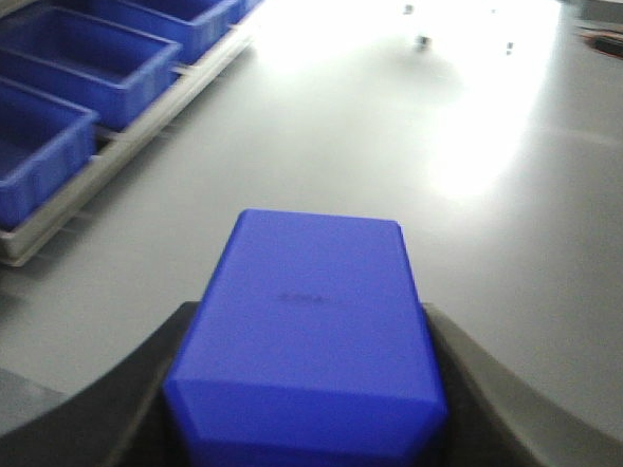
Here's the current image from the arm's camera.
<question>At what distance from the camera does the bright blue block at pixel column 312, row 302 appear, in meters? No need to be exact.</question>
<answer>About 0.11m</answer>
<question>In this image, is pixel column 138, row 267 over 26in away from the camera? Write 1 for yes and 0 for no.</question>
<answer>1</answer>
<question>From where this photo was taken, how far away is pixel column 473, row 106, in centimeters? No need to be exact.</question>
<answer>About 217cm</answer>
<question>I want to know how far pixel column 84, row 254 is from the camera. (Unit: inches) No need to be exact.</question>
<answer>About 61in</answer>
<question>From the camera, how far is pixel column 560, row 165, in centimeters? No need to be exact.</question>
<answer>About 185cm</answer>
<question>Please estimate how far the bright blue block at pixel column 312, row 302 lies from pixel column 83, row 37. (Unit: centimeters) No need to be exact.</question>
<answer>About 204cm</answer>
